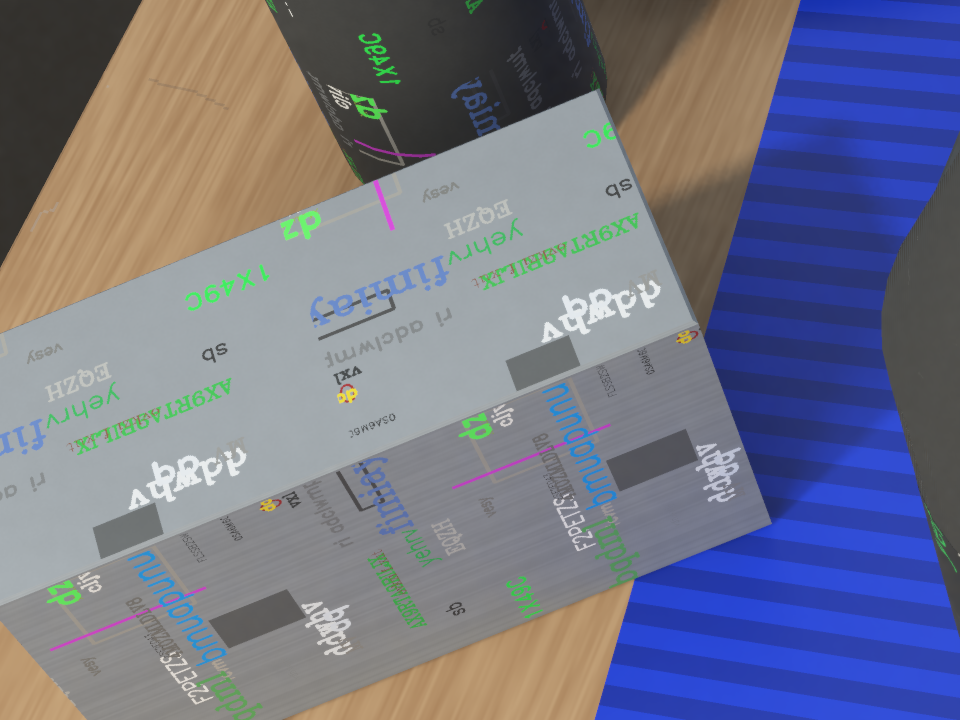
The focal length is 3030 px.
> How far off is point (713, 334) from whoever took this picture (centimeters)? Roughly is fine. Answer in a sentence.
In this image, the depth of point (713, 334) is roughly 72 cm.
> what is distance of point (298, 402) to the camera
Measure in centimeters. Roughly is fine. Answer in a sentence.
The distance from the camera to point (298, 402) comes out to 63 cm.
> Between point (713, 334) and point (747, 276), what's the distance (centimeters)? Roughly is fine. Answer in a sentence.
Measured in 3D, the distance from point (713, 334) to point (747, 276) is 2 cm.
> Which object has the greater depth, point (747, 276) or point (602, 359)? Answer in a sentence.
Of the two, point (747, 276) and point (602, 359), the farther is point (747, 276).
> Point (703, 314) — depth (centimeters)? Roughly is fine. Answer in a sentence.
From the lens, point (703, 314) is about 72 cm away.
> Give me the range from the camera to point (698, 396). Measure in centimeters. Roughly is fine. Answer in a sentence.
From the lens, point (698, 396) is about 64 cm away.
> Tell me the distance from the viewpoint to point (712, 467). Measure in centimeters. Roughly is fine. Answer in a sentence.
From the viewpoint of this photo, point (712, 467) is 66 cm away.
